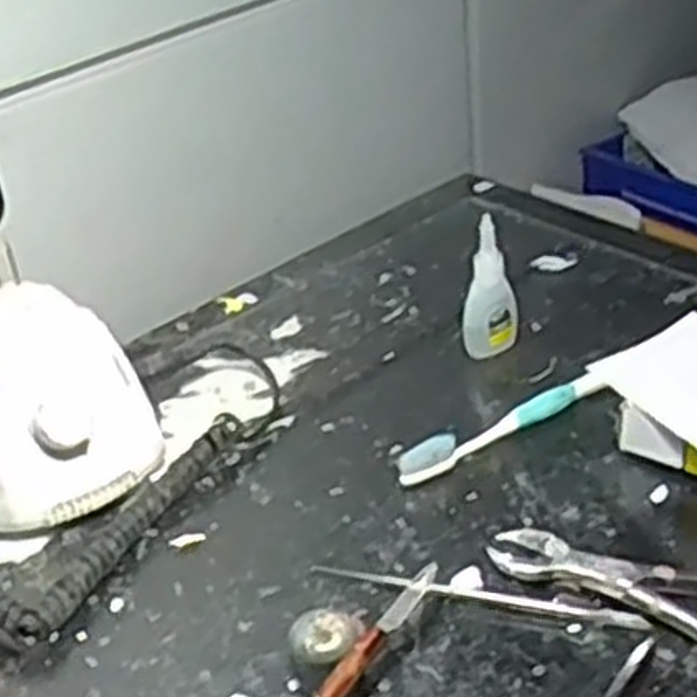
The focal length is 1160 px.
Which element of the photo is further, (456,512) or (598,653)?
(456,512)

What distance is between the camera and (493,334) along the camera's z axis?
680mm

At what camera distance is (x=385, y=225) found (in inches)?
32.93

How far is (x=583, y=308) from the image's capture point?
2.368ft

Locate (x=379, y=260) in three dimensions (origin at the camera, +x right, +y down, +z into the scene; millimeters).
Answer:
(21, -60, 794)

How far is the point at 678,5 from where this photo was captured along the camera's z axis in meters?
1.050

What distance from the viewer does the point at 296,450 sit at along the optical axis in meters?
0.633

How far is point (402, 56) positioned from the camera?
0.887 m

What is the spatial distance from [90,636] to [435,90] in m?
0.529

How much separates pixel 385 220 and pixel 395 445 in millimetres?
268

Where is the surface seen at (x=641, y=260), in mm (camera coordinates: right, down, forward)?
(193, -58, 764)

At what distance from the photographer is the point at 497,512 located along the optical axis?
0.571m

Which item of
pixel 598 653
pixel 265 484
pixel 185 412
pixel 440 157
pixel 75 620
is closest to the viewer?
pixel 598 653

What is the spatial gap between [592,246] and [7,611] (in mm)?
451

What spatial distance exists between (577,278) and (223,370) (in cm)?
23.5

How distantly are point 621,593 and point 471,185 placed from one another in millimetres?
443

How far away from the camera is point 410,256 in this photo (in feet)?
2.597

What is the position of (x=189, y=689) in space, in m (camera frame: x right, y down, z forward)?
(-0.069, 0.147, 0.497)

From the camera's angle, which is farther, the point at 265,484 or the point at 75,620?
the point at 265,484

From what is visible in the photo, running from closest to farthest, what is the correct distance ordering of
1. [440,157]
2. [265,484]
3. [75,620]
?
[75,620] → [265,484] → [440,157]

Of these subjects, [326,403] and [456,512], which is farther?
[326,403]

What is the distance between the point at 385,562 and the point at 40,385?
19.1 cm

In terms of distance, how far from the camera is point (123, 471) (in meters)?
0.595
